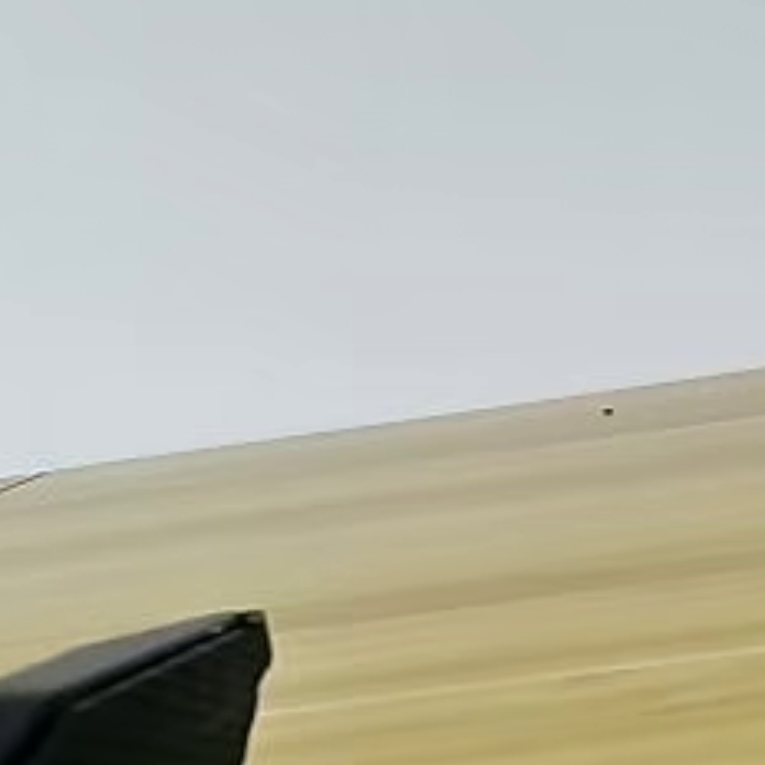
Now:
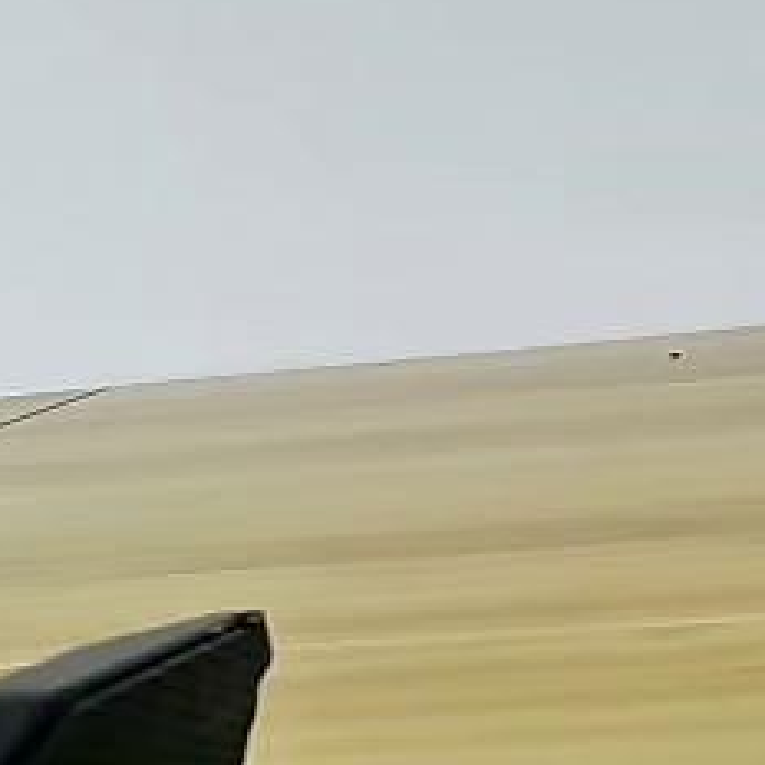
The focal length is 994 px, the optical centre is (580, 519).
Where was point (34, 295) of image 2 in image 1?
out of view
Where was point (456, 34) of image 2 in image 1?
[374, 117]
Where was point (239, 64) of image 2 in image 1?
[165, 154]
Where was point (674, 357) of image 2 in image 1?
[607, 414]
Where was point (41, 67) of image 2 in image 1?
out of view
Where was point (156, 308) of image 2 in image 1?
[93, 391]
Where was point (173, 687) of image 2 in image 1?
on the gripper
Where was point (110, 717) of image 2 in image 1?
on the gripper
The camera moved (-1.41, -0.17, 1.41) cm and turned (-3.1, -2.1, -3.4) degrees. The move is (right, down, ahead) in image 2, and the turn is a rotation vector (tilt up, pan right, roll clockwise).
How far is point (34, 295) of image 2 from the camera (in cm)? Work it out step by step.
Match in image 1: out of view, so can't triangulate
Estimated depth ≈ 58.2 cm
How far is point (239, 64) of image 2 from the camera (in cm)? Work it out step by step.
Match in image 1: (165, 154)
Lens distortion: small
Corrected for the turn = (165, 154) rotated by (3.1, 2.1, 3.4) degrees = (222, 74)
Parallax in x = 222 − 239 = -17 px
Pixels from centre = 222 − 580 = -358 px
Depth = (focal length × move right − pixels from centre × move ahead) ÷ parallax = (994 × (-1.41) − (-358) × 1.41) ÷ (-17) = (-1401.54 − (-504.78)) ÷ (-17) = -896.76 ÷ (-17) = 52.8 cm
